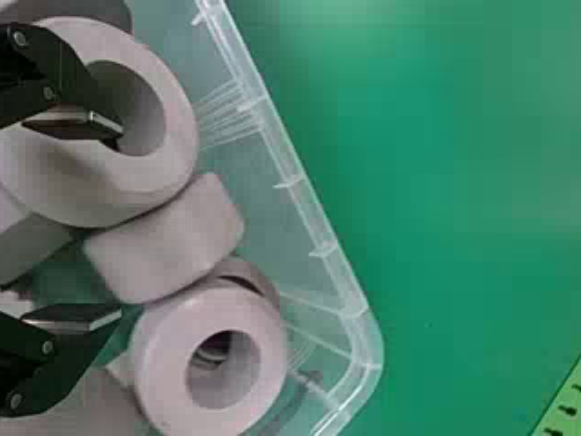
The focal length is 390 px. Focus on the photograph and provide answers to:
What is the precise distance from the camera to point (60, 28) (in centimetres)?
17.1

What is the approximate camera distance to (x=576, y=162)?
0.657 metres

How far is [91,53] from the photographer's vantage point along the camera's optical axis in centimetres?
18.3

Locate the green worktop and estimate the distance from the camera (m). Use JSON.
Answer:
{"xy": [472, 182], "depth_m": 0.526}

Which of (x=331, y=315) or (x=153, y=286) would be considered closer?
(x=153, y=286)

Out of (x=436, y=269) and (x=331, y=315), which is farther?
(x=436, y=269)

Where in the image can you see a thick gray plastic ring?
(97, 182)

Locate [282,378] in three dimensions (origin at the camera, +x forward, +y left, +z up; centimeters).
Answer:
(26.2, 0.5, -10.8)

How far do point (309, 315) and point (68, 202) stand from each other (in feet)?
0.594

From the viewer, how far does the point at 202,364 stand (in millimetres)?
283

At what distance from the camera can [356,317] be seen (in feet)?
0.815

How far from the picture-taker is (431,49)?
480 mm

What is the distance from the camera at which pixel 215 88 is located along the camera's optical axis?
220mm

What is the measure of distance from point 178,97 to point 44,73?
4.39 inches

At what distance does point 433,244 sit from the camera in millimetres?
491

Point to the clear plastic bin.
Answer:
[293,186]

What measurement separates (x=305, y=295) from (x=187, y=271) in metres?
0.092

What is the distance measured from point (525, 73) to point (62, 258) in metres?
0.638

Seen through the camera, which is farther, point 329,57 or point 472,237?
point 472,237

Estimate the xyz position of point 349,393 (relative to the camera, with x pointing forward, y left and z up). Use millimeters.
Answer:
(250, -38, -112)
